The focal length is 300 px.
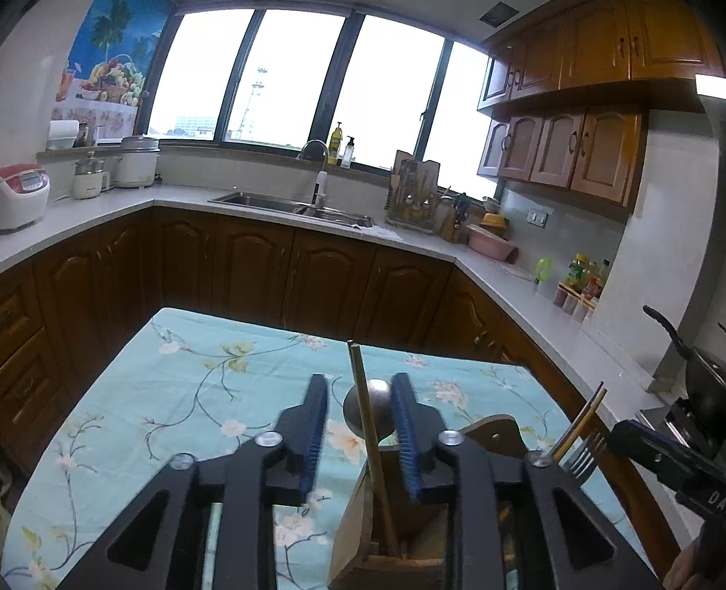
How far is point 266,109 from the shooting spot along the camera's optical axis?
62.64 inches

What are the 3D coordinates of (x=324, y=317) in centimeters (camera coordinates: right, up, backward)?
(-17.7, -10.1, -137.2)

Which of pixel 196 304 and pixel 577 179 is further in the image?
pixel 196 304

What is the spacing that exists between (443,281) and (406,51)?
1.603 metres

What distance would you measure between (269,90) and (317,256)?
1.272 metres

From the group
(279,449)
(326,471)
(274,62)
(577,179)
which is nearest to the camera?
(279,449)

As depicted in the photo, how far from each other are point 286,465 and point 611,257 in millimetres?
1450

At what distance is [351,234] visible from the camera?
1228mm

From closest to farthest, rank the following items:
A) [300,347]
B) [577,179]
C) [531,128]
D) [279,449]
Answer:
[279,449] < [300,347] < [577,179] < [531,128]

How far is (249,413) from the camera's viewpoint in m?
0.314

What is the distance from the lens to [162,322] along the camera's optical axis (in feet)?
1.356

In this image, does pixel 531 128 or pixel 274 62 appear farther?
pixel 274 62

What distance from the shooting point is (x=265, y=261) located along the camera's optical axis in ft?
4.053

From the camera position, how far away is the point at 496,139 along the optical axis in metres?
1.564

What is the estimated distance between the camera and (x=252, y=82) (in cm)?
149.8

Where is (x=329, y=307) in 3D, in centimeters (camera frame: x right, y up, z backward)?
(-15.0, -5.6, -135.4)

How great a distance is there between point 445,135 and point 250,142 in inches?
50.58

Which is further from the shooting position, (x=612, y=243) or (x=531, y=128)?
(x=531, y=128)

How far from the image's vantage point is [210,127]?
5.144ft

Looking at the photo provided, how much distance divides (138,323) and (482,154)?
227.0cm

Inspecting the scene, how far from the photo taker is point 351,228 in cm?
125.0

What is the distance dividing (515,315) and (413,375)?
516 millimetres

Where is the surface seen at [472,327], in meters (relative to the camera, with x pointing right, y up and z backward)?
(0.415, -0.119, -1.071)
